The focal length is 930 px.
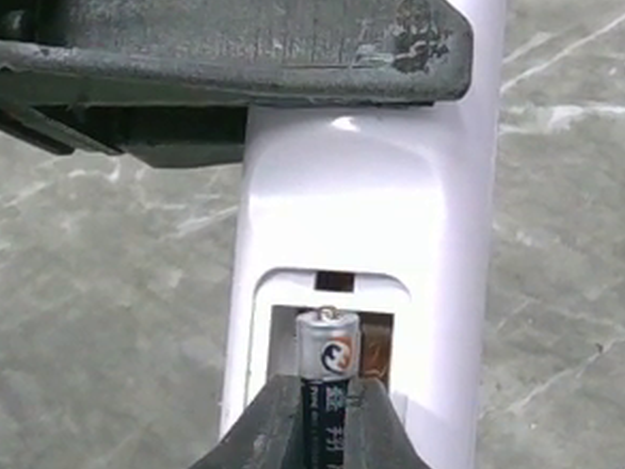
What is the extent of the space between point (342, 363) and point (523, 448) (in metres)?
0.191

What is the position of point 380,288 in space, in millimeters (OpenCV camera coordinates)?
(11, 9, 151)

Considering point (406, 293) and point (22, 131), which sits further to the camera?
point (22, 131)

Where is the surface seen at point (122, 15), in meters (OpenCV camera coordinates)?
(-0.032, -0.036, 0.158)

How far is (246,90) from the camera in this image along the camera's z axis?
0.149 metres

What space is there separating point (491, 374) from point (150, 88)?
0.210 m

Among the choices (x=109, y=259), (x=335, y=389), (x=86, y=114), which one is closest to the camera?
(x=335, y=389)

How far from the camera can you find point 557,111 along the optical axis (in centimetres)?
38.5

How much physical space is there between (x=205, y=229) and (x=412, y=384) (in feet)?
0.823

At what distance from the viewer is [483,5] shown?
0.515ft

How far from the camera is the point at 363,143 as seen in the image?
0.507ft

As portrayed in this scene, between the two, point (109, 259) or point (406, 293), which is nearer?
point (406, 293)

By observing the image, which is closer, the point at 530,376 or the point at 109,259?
the point at 530,376

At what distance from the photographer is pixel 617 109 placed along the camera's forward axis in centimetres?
37.8

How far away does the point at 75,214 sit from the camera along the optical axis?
40.9 centimetres

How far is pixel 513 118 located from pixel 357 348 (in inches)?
10.43

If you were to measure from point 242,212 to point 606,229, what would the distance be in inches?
8.93

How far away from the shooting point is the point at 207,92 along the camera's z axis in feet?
0.501

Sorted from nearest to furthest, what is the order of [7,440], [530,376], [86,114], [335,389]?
[335,389] → [86,114] → [530,376] → [7,440]

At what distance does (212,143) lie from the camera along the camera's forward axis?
0.606 feet

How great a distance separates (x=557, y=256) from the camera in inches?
13.72

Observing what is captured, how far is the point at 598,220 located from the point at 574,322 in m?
0.045

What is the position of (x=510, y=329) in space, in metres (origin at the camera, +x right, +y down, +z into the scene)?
(0.073, 0.035, 0.337)
